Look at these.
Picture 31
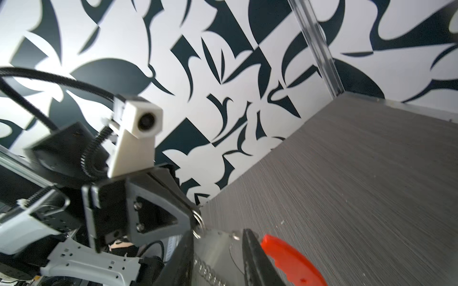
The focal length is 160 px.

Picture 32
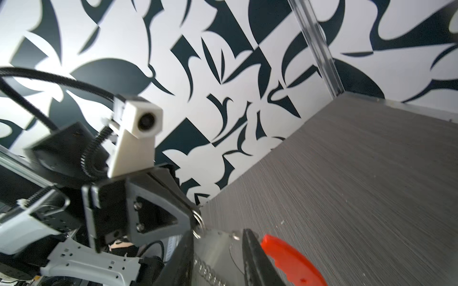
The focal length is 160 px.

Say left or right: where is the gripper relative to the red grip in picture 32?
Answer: Left
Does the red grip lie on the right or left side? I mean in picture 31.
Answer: Right
